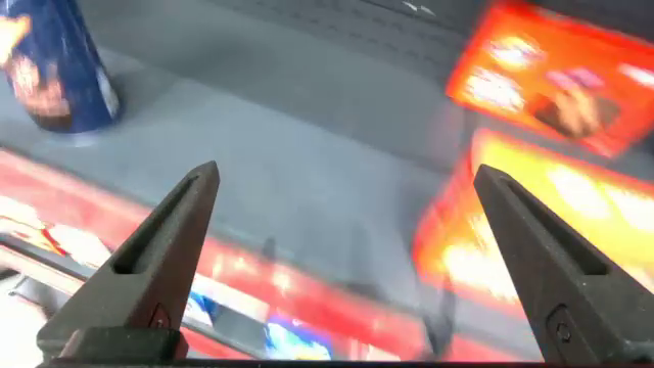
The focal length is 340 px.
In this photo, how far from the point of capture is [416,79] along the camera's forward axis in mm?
405

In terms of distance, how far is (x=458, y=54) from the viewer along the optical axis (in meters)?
0.42

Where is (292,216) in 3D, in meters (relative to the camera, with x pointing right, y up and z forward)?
(-0.026, -0.026, 0.263)

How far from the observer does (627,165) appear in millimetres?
355

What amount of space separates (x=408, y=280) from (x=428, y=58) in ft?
0.99

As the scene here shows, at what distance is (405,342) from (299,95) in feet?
0.82

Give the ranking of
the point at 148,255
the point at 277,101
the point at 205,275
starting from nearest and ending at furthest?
the point at 148,255 < the point at 205,275 < the point at 277,101

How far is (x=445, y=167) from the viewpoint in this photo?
1.055 ft

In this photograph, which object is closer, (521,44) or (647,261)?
(647,261)

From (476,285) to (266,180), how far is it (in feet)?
0.59

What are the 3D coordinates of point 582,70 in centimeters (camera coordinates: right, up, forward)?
(23.8, 10.5, 30.6)

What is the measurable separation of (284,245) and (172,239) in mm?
165

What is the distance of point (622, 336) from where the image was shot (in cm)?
6.3

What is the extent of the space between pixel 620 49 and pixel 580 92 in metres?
0.05

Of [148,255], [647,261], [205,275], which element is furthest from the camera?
[205,275]

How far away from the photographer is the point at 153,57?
352 mm

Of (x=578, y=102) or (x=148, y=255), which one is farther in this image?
(x=578, y=102)

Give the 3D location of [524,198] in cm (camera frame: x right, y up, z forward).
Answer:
(6.1, -0.5, 10.2)

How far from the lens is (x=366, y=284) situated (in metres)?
0.24

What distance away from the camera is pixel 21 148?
25.8 cm

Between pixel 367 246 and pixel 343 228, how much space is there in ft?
0.07

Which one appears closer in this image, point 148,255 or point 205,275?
point 148,255

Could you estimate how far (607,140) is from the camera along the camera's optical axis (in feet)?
1.14
